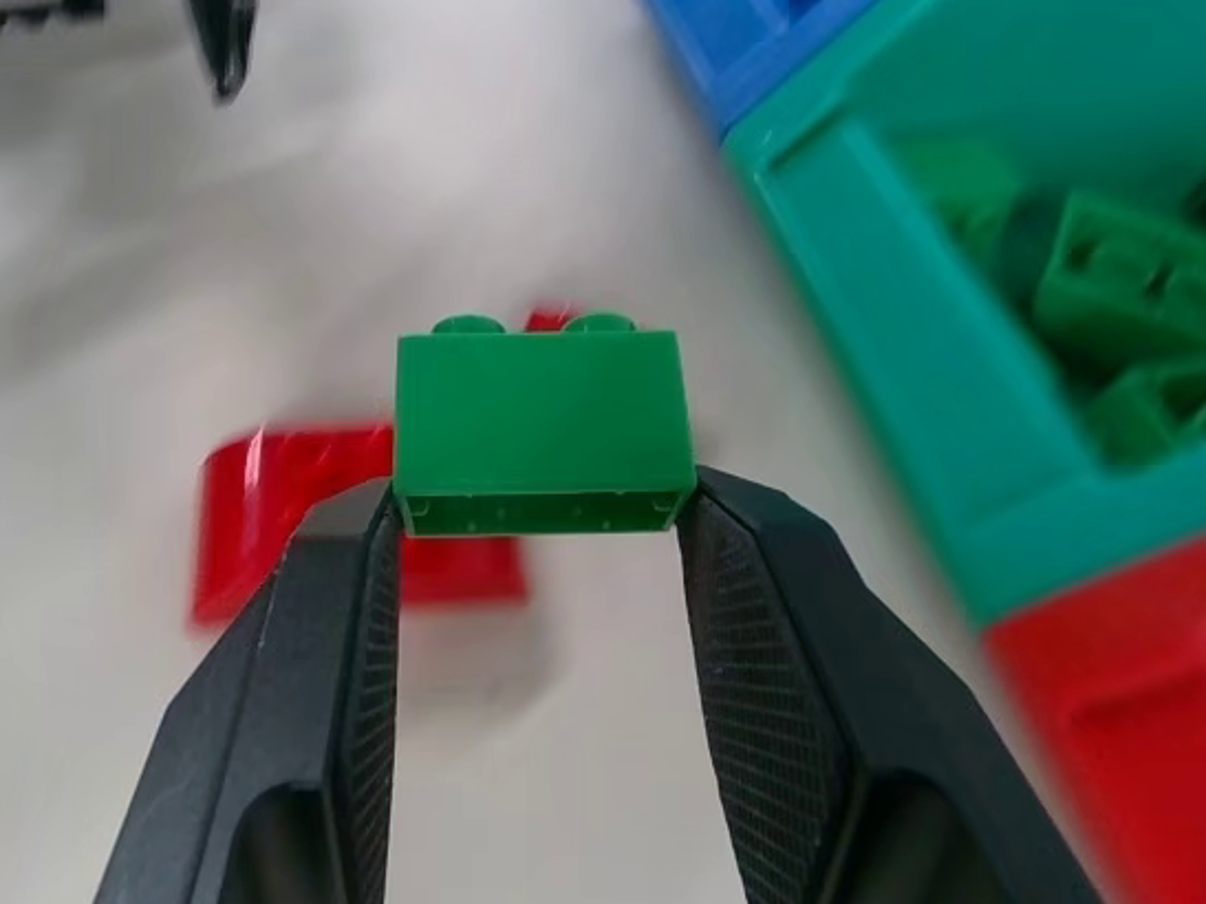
If this photo were printed on thin paper and viewed through the back against a light, would the larger red block at x=1107, y=662 appear to the left or right of the green block at x=523, y=431? -> Left.
Suppose the picture is shown in a mirror. Does the larger red block at x=1107, y=662 then appear on the right? -> No.
Pulling a blind down over this picture from the top, which disappears first: the green block at x=523, y=431 or the larger red block at x=1107, y=662? -> The green block.
